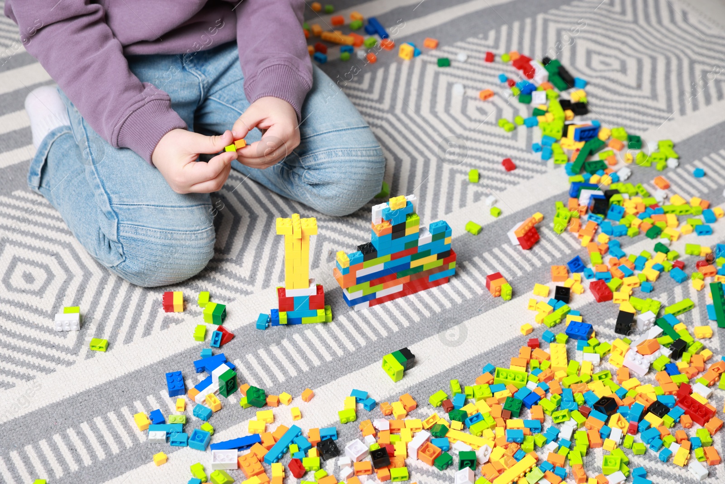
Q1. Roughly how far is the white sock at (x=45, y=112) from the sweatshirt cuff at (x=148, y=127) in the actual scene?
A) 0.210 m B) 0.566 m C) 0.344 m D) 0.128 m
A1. A

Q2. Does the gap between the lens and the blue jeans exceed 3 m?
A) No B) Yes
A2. A

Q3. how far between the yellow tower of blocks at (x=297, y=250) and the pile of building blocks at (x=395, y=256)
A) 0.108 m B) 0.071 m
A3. A

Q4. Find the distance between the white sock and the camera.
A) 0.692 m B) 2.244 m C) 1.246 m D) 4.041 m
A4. C

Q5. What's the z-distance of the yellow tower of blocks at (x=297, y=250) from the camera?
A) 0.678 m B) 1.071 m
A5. B

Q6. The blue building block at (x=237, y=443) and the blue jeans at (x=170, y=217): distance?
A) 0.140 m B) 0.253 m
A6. B

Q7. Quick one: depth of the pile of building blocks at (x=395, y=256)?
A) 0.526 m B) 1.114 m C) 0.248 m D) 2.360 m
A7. B

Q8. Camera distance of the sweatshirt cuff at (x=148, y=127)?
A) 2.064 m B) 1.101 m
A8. B

